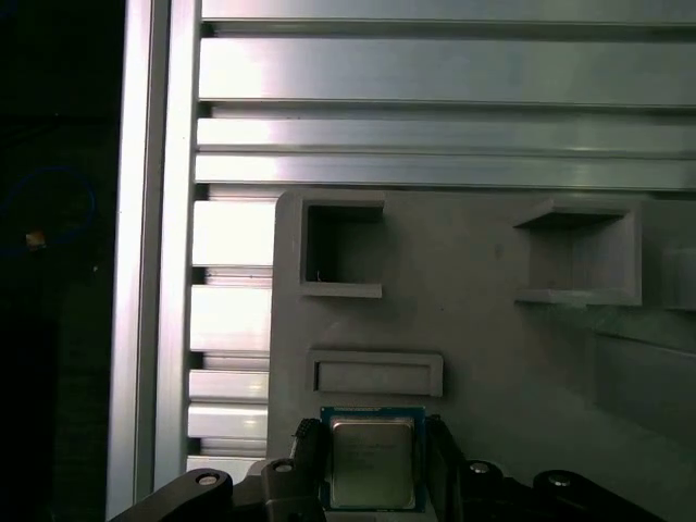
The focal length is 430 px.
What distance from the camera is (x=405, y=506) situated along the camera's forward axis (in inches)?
5.68

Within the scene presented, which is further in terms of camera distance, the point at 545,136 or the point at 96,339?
the point at 96,339

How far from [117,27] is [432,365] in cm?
129.1

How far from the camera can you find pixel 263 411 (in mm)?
200

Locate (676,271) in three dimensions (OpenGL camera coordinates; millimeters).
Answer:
(145, -2, -187)

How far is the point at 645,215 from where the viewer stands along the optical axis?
0.636 ft

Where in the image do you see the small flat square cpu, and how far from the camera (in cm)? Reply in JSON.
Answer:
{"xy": [371, 471], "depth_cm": 14.4}

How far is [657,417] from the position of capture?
0.490 feet

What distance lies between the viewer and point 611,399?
0.18 meters

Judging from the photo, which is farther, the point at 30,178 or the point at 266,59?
the point at 30,178

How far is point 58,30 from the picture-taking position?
110.2 cm

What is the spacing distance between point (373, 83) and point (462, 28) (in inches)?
2.02

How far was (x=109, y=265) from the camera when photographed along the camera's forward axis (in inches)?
42.37

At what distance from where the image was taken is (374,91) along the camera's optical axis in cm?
20.5

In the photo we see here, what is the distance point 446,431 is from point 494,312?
0.07 m

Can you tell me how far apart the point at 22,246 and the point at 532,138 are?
126.9 centimetres

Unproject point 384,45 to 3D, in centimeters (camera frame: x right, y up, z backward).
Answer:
(1.7, 10.6, -20.5)

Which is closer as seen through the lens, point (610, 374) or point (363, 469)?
point (363, 469)
